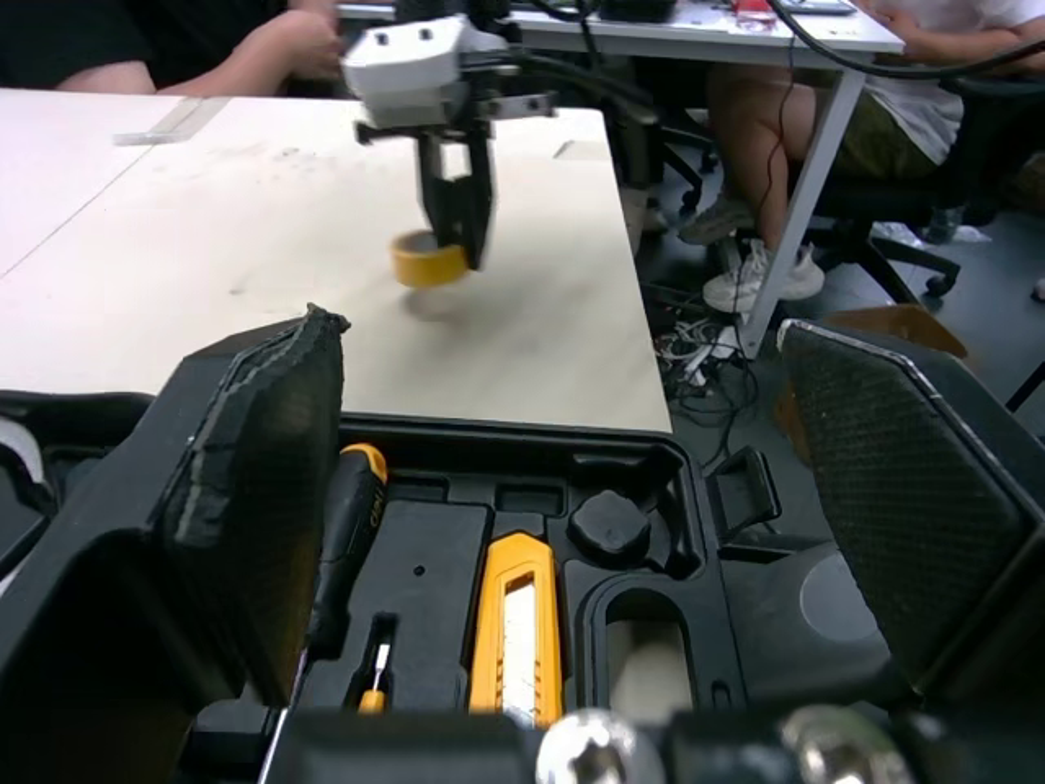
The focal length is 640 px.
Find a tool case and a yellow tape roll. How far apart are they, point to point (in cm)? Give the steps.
Tool case: pixel (154, 608), depth ~ 5.8 cm
Yellow tape roll: pixel (422, 265), depth ~ 35.1 cm
Gap in the image plane ~ 9.3 cm
Depth gap = 35.1 - 5.8 = 29.3 cm
Total distance = sqrt(gap in the image plane**2 + depth gap**2) = sqrt(9.3**2 + 29.3**2) = 30.7 cm
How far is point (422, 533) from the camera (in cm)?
22.6
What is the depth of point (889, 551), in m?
0.074
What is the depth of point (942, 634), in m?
0.065
